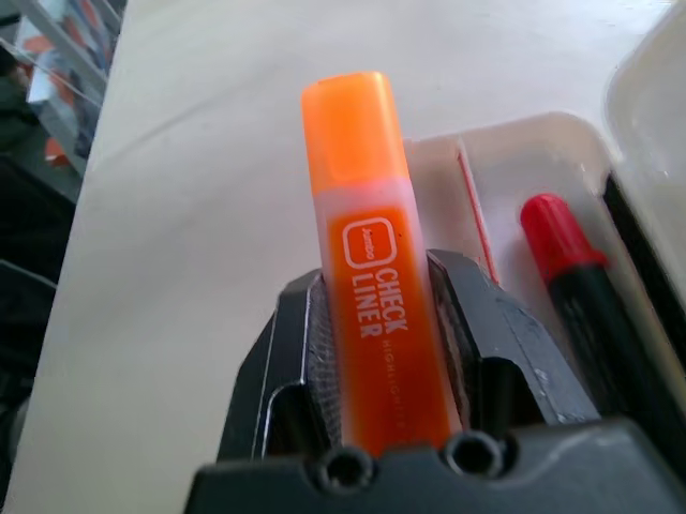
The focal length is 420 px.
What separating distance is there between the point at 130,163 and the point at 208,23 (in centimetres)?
12.5

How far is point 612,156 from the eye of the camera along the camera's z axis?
0.16 m

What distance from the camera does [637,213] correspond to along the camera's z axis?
0.14m

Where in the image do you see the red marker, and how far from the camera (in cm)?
(573, 284), 12.4 cm

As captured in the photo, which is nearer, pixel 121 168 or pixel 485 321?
pixel 485 321

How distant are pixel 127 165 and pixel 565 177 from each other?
214mm

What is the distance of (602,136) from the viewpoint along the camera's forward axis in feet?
0.56

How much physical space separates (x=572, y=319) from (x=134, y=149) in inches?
8.96

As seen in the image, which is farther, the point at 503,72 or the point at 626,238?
the point at 503,72

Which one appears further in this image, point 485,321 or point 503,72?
point 503,72

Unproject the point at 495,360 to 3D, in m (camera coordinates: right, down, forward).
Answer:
(0.024, 0.015, 0.063)

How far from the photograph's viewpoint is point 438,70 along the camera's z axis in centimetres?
21.6

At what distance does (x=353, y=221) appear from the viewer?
9.5cm

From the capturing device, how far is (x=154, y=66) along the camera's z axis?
10.73 inches

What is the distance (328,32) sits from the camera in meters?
0.25

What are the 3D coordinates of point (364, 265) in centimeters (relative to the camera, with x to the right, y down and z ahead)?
(0.6, 0.2, 9.3)

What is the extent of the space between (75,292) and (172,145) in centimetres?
9.1

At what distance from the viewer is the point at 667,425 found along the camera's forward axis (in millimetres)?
103
